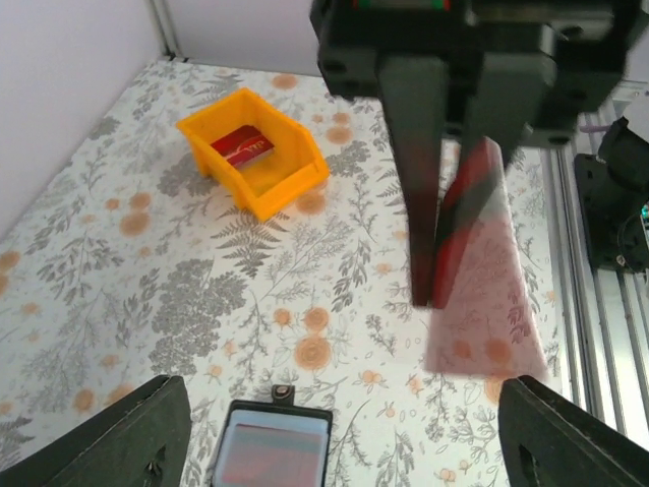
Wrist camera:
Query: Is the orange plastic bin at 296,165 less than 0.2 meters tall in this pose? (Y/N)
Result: Y
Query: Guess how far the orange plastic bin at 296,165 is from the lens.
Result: The camera is 0.637 meters from the orange plastic bin at 296,165.
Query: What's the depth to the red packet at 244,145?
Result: 0.642 meters, roughly.
